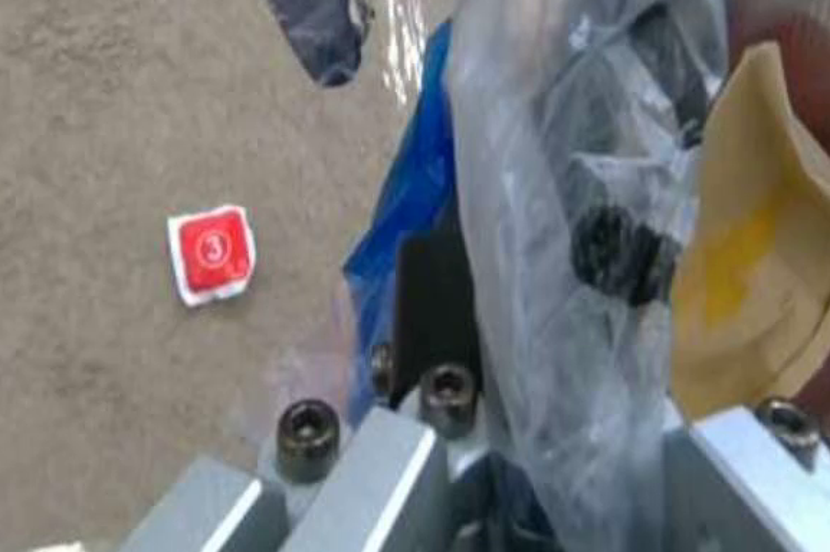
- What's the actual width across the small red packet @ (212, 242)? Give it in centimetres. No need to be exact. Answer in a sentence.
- In reality, the small red packet @ (212, 242) is 5 cm wide.
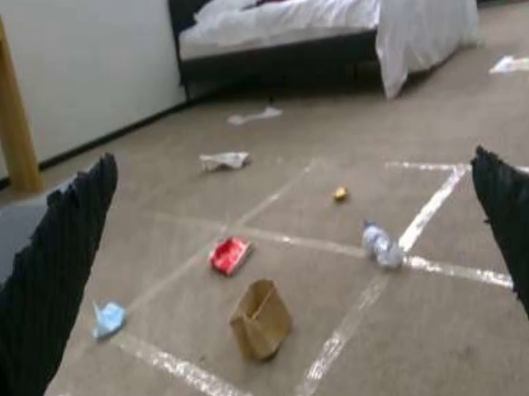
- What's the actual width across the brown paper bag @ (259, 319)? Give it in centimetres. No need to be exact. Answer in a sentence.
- In reality, the brown paper bag @ (259, 319) is 13 cm wide.
